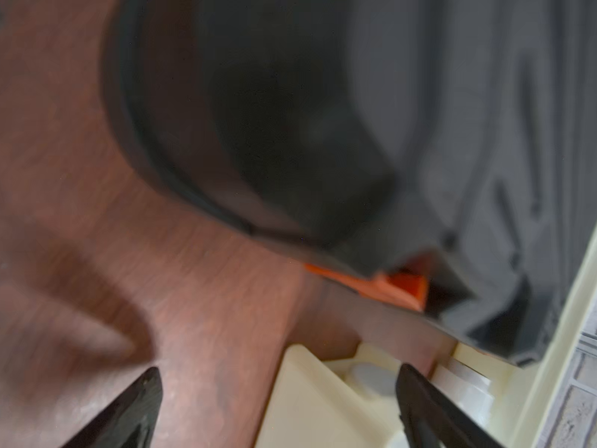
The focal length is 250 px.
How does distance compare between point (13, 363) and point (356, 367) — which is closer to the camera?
point (13, 363)

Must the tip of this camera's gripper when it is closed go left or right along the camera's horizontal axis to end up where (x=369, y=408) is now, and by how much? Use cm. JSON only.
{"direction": "right", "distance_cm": 3.7}

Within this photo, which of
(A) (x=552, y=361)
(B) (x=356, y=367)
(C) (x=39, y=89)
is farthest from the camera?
(A) (x=552, y=361)

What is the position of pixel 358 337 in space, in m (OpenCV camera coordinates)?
(0.043, 0.078, 0.186)

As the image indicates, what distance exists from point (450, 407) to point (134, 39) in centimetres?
13.4

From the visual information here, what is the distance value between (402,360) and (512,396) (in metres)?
0.144

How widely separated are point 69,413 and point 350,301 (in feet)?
0.477

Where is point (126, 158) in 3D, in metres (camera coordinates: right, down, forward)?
(-0.055, -0.019, 0.077)

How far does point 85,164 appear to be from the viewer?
0.071 metres

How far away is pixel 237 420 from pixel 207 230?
10.3 centimetres

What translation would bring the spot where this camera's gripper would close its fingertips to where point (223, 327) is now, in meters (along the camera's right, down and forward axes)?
(-0.029, -0.007, 0.019)

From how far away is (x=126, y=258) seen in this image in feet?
0.272

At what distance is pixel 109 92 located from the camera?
2.81 inches

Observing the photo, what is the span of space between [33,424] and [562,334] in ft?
1.373

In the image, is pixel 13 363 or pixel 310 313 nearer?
pixel 13 363

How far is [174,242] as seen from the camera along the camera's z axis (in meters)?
0.092

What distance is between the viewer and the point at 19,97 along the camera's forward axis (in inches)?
2.38

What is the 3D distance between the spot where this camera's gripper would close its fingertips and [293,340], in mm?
52

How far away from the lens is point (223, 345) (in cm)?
11.6

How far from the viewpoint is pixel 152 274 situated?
0.089 metres

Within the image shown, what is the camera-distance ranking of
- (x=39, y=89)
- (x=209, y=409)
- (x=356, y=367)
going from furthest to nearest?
(x=356, y=367), (x=209, y=409), (x=39, y=89)

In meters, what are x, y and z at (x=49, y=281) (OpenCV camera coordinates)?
(-0.076, 0.016, 0.071)

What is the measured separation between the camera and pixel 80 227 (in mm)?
73

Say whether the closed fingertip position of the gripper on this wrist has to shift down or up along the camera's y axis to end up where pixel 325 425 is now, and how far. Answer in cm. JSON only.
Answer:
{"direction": "down", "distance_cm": 3.3}

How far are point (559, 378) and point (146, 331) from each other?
1.285 feet

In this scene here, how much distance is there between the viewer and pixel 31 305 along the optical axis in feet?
0.229
